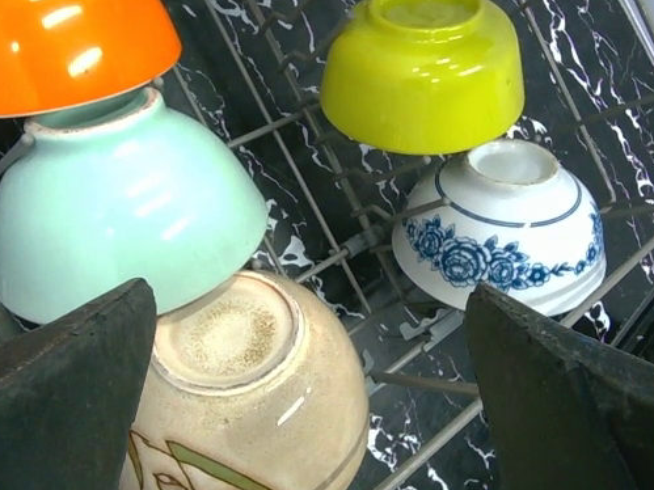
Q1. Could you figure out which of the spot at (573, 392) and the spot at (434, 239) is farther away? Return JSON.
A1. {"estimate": "spot at (434, 239)"}

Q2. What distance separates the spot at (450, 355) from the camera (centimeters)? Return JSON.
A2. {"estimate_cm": 42.8}

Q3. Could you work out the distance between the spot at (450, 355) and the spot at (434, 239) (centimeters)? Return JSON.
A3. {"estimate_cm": 16.3}

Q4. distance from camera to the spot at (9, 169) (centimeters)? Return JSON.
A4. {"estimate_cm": 21.6}

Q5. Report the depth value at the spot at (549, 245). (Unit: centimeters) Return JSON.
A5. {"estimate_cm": 27.5}

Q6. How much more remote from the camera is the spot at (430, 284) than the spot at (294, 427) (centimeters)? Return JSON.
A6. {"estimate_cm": 9.4}

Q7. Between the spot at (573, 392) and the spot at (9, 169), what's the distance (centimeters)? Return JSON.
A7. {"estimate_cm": 21.2}

